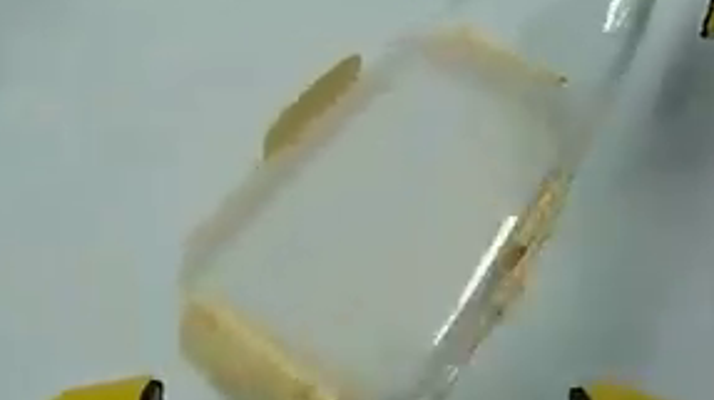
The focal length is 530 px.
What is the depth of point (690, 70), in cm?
27.7
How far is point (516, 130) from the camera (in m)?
0.241
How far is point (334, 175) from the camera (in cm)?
22.4
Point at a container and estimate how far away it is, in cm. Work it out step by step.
Location: (381, 239)
Endpoints: (333, 67), (554, 228)
Size in pixels = √((554 − 333)² + (228 − 67)²) = 273 px
True size ≈ 11.4 cm
Distance = focal length × true size ÷ size in pixels = 530 × 11.4 ÷ 273 = 22.1 cm
